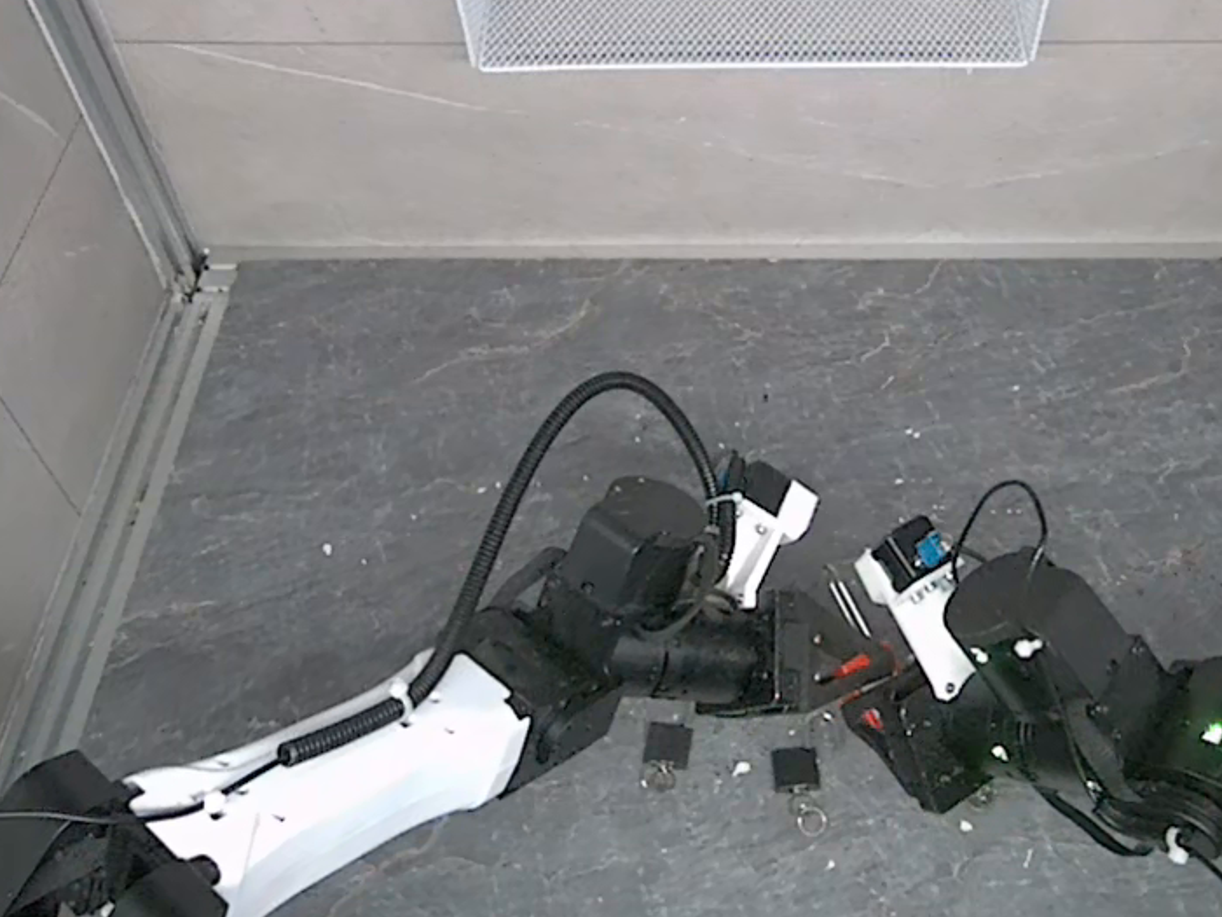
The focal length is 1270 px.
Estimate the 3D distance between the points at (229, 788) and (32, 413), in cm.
65.9
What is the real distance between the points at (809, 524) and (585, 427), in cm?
37.9
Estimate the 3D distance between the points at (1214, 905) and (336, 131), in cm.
93.5
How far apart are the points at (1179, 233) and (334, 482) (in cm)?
83.5
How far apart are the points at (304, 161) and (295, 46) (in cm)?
13.2
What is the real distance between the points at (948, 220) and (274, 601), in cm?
70.2
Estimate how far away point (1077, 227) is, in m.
1.256
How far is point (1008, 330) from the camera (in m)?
1.174
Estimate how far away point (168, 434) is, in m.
1.125
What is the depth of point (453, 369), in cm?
115.1
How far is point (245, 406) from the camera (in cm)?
112.5
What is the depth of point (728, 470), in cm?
76.6
